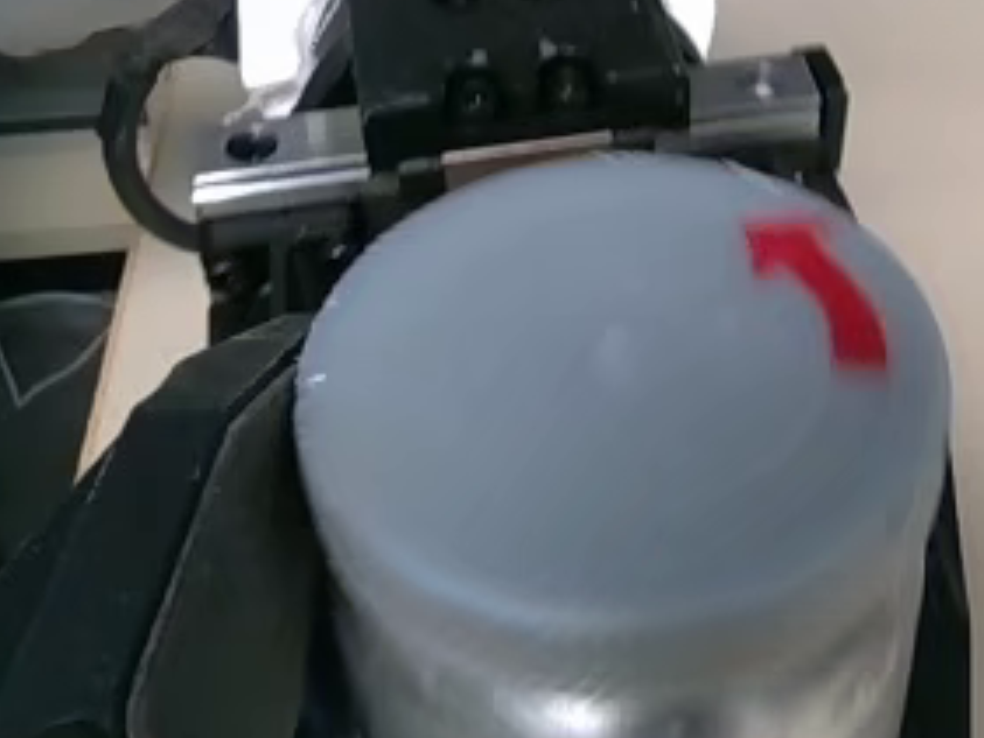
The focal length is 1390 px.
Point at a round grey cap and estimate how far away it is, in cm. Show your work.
Position in the image: (628, 400)
Opposite edges: (295, 417), (947, 417)
Span in the image = 947 − 295 = 652 px
Actual span ≈ 5.3 cm
Distance from the camera = focal length × actual span / span in the image = 1390 × 5.3 / 652 = 11.3 cm
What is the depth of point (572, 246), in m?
0.126
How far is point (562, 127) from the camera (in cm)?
16.7
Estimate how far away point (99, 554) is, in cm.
8.8
